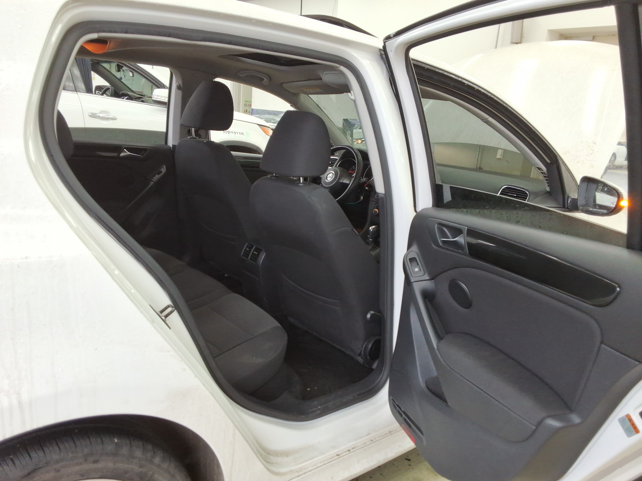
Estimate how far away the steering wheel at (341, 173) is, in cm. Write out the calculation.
Opposite edges: (353, 147), (334, 199)
True size ≈ 28.7 cm
Apparent size = √((353 − 334)² + (199 − 147)²) = 55 px
Focal length ≈ 520 px
Distance = focal length × true size / apparent size = 520 × 28.7 / 55 = 271.3 cm
